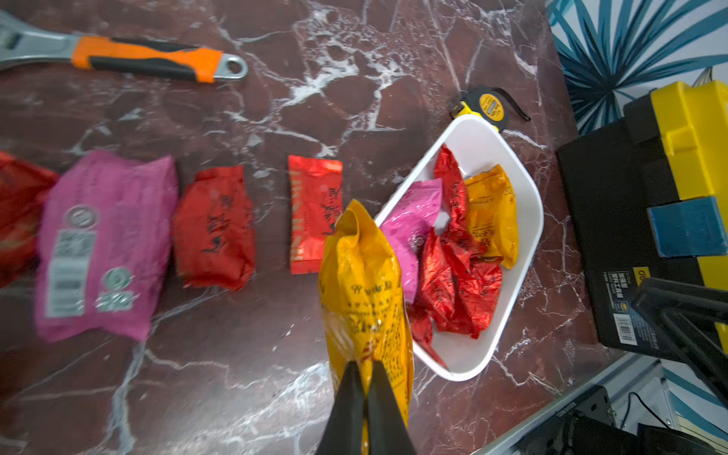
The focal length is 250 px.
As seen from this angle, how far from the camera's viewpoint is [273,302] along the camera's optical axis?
9.02 inches

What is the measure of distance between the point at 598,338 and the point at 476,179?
35.1 centimetres

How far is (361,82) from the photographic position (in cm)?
31.1

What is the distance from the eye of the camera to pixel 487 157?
318 mm

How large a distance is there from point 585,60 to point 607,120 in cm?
13.5

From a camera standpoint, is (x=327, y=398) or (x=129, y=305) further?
(x=327, y=398)

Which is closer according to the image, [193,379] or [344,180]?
[193,379]

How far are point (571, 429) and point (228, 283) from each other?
0.45m

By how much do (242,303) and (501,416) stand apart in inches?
13.01

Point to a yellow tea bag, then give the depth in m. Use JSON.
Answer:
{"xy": [363, 283], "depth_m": 0.083}

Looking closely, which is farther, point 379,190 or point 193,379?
point 379,190

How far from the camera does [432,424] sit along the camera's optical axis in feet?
0.90

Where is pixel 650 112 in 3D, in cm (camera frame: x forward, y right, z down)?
(34.7, 39.2, -14.6)

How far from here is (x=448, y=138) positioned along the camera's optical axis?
0.955 ft

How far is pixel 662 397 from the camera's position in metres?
0.47

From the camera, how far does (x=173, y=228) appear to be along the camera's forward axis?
0.616ft

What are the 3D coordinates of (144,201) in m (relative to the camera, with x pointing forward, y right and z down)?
(0.181, -0.155, -0.017)

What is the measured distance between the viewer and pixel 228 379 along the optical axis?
0.673 feet
